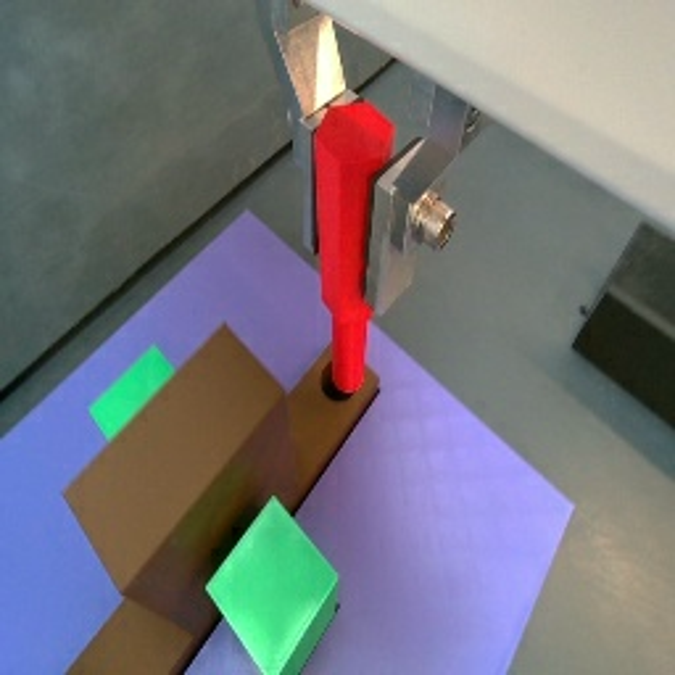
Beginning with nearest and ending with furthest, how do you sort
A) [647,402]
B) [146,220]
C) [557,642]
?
[557,642] → [647,402] → [146,220]

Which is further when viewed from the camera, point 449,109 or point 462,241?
point 462,241

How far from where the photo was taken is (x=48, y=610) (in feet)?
0.571

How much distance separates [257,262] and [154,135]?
137 millimetres

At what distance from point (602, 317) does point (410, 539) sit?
182 mm

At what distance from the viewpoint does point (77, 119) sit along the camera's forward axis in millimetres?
292

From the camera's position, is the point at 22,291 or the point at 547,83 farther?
the point at 22,291

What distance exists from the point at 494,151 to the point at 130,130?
319mm

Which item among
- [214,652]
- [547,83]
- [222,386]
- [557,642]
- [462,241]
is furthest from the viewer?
[462,241]

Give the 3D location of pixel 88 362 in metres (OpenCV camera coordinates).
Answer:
(-0.134, 0.009, 0.227)

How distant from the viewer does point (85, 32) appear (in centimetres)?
29.2

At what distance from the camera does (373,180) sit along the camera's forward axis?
12.1 cm

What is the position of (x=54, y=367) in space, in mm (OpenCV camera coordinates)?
(-194, 14, 289)

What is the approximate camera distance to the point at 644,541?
23.9 centimetres

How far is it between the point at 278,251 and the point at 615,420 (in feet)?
0.782

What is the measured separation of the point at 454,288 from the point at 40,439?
277 millimetres

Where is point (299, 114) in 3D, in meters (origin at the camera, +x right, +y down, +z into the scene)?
(-0.009, -0.052, 0.128)

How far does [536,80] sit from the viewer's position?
6.1cm

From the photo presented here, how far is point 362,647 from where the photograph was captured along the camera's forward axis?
169 mm

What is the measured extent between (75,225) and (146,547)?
25.1 centimetres

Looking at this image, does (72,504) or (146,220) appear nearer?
(72,504)

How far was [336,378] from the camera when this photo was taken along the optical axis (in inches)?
7.50

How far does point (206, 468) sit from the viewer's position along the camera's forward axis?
119mm
